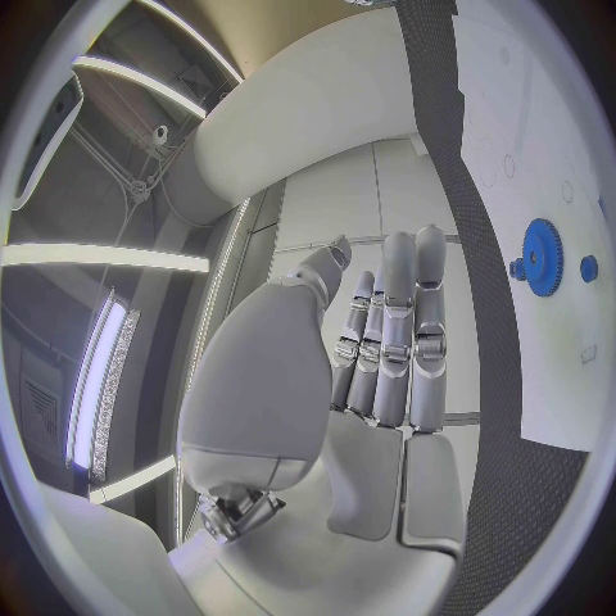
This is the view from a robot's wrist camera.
how far is it the spot at pixel x=452, y=182 to the spot at pixel x=199, y=202
Answer in mm. Answer in a sentence.
Answer:
I'd say 1943 millimeters.
Is the spot at pixel x=452, y=182 located more distant from the camera compared to the spot at pixel x=195, y=195?
Answer:
No.
What depth would a depth sensor at the camera report for the spot at pixel x=447, y=172 (mm)? Tell me briefly.
Answer:
Estimated at 305 millimeters.
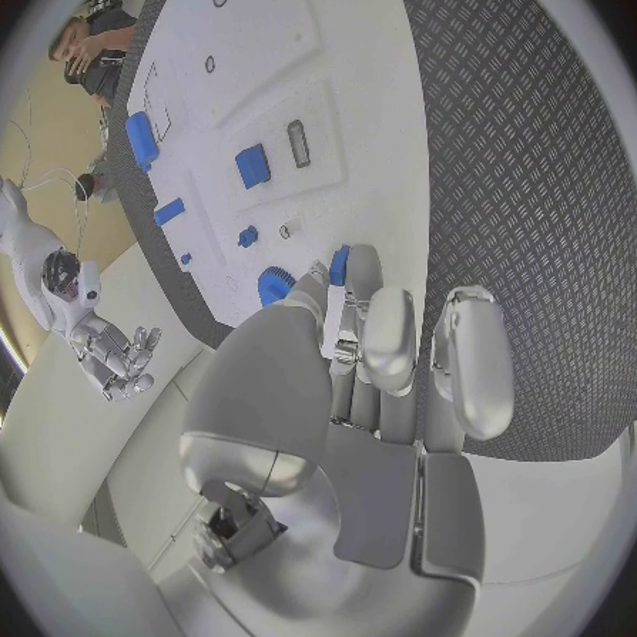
how far is it the spot at pixel x=288, y=173 to the spot at pixel x=388, y=168
Answer in mm. Answer in a sentence.
Answer:
I'd say 67 millimeters.
Is the spot at pixel x=208, y=305 located more distant from the camera compared to the spot at pixel x=255, y=177?
Answer:
Yes.
What depth would a depth sensor at the camera report for the spot at pixel x=351, y=181 (mm)? Tell me briefly.
Answer:
Estimated at 110 millimeters.
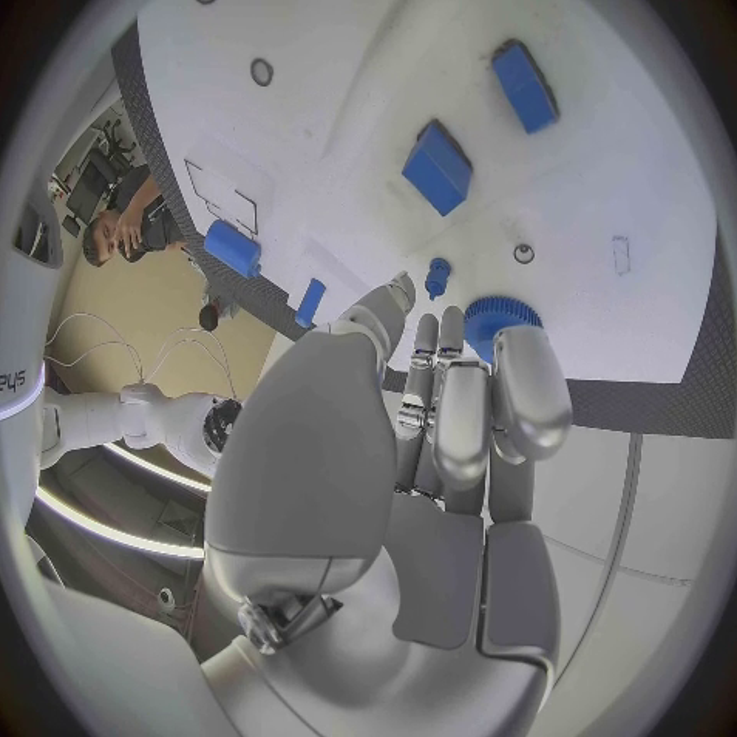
how far is it the blue gear located at x=501, y=319 to the spot at pixel x=246, y=319
Answer in mm. Answer in a sentence.
Answer:
I'd say 2148 millimeters.
Is the blue gear located at x=501, y=319 located more distant from the camera compared to the spot at pixel x=234, y=319?
Answer:
No.
What depth would a depth sensor at the camera report for the spot at pixel x=246, y=319 (mm)? Tell me briefly.
Answer:
Estimated at 1815 millimeters.
